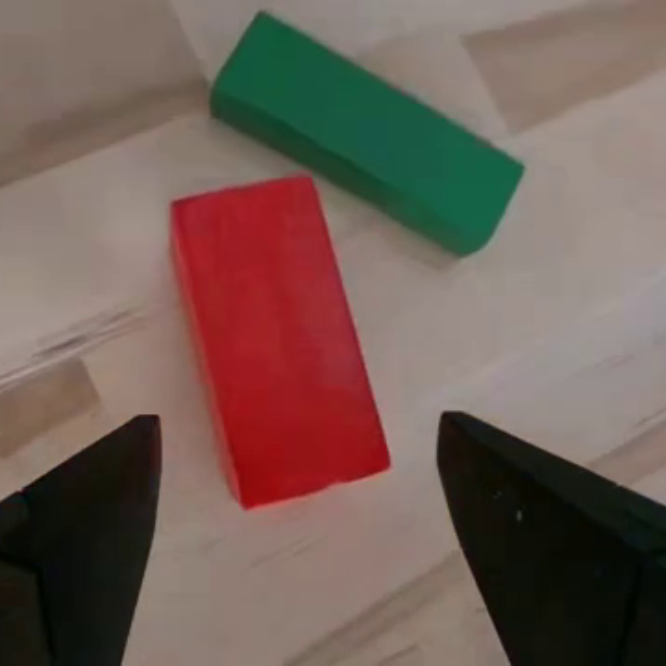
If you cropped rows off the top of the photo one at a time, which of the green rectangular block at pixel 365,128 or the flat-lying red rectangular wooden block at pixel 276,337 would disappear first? the green rectangular block
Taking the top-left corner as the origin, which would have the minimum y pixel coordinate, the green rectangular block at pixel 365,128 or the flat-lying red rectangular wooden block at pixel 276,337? the green rectangular block
